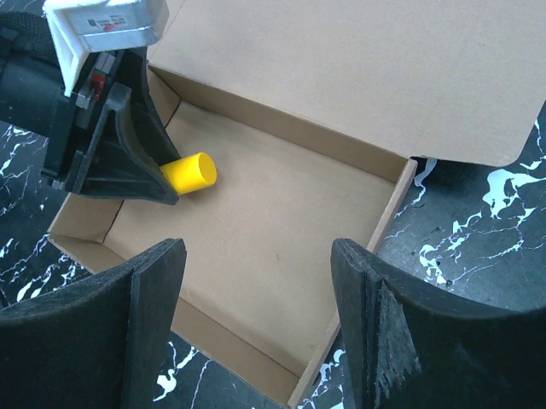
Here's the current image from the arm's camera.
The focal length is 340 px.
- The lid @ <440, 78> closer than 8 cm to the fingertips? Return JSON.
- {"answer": false}
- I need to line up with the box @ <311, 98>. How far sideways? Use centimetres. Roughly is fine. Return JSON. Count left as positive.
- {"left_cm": -4}
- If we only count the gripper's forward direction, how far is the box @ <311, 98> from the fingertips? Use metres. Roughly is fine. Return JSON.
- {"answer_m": 0.14}
